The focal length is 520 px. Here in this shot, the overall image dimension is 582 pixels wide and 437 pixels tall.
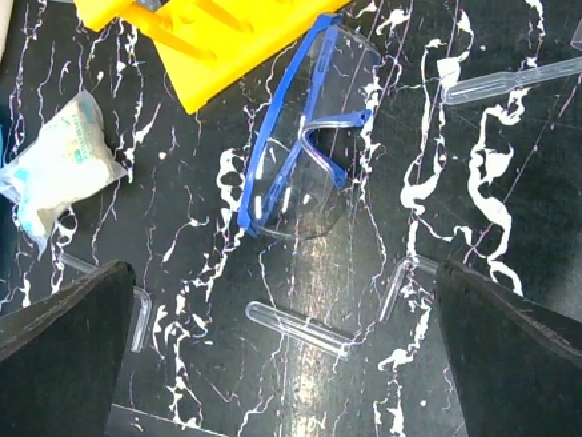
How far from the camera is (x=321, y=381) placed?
34.1 centimetres

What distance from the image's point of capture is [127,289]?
14.6cm

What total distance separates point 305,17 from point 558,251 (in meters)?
0.208

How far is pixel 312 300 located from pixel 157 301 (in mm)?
123

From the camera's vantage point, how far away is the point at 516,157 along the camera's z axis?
0.296 m

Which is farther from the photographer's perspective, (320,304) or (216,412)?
(216,412)

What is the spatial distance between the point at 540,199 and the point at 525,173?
1.6cm

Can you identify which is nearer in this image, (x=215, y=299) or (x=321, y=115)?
(x=321, y=115)

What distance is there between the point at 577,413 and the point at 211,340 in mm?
317

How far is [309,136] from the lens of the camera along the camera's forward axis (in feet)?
1.096

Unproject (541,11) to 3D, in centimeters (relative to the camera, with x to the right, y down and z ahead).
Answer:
(14.2, -11.7, 29.1)

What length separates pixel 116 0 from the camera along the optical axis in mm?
294

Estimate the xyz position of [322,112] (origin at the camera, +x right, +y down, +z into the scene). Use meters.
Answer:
(0.020, -0.067, 0.330)

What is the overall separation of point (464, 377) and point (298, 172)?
0.760 ft

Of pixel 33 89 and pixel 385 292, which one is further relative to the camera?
pixel 33 89

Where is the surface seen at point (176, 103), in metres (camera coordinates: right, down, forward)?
(-0.085, -0.085, 0.385)

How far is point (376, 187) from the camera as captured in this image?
327mm

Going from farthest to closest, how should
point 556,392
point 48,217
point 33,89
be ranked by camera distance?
point 33,89
point 48,217
point 556,392

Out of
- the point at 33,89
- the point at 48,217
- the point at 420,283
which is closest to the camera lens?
the point at 420,283

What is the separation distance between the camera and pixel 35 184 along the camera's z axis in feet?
1.275

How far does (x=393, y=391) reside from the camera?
1.059 feet

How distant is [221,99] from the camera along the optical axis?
1.215ft

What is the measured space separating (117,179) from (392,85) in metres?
0.221
